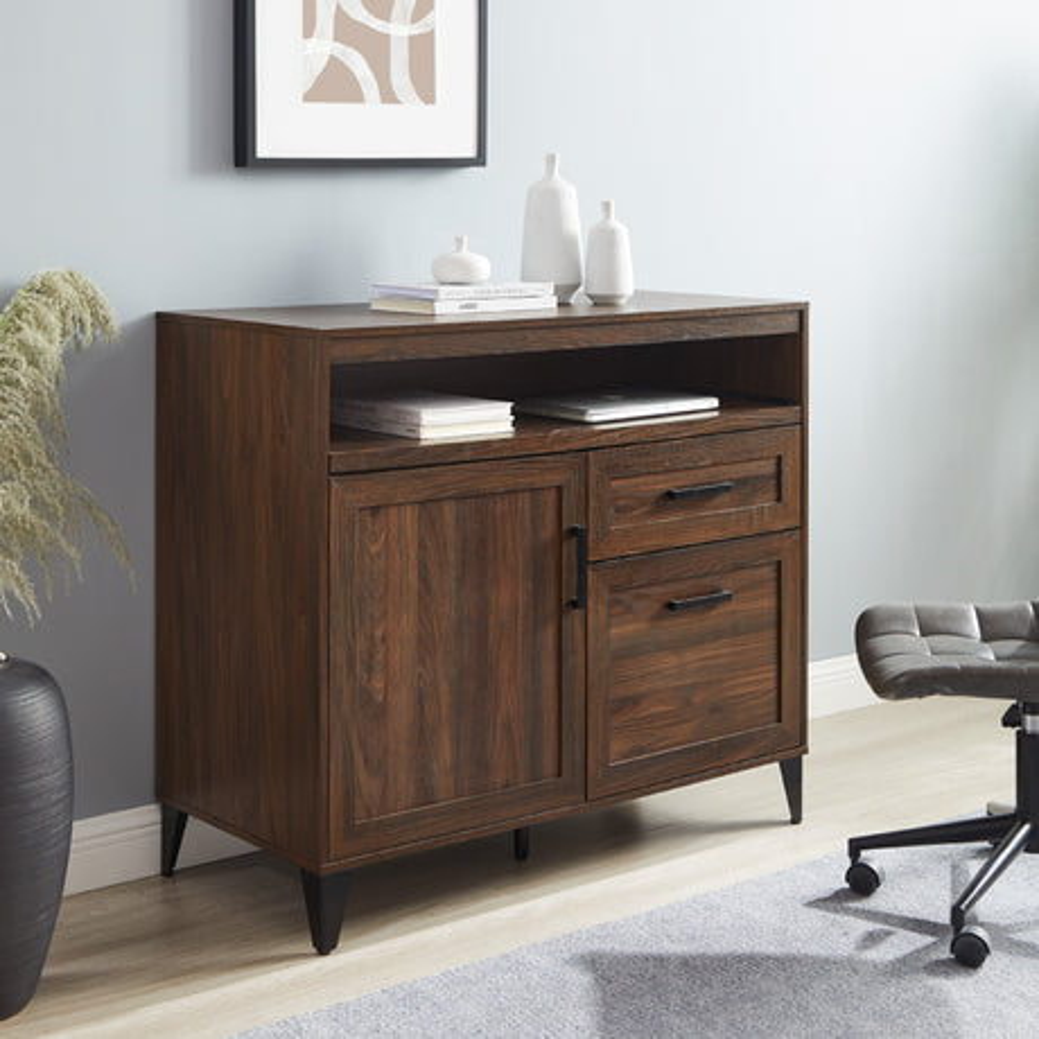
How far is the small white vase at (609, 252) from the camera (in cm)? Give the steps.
Edges: (609, 199), (609, 305)
Real size ≈ 18.8 cm
Apparent size = 305 - 199 = 106 px
Focal length ≈ 1780 px
Distance = focal length * real size / apparent size = 1780 * 18.8 / 106 = 315.7 cm
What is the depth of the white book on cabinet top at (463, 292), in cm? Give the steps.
Edges: (373, 292), (554, 289)
Real size ≈ 30.0 cm
Apparent size = sqrt((554 - 373)^2 + (292 - 289)^2) = 181 px
Distance = focal length * real size / apparent size = 1780 * 30.0 / 181 = 295.0 cm
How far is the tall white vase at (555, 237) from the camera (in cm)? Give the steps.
Edges: (557, 154), (557, 301)
Real size ≈ 26.2 cm
Apparent size = 301 - 154 = 147 px
Distance = focal length * real size / apparent size = 1780 * 26.2 / 147 = 317.3 cm
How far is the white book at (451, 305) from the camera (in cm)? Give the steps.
Edges: (370, 306), (556, 305)
Real size ≈ 31.0 cm
Apparent size = sqrt((556 - 370)^2 + (306 - 305)^2) = 186 px
Distance = focal length * real size / apparent size = 1780 * 31.0 / 186 = 296.7 cm
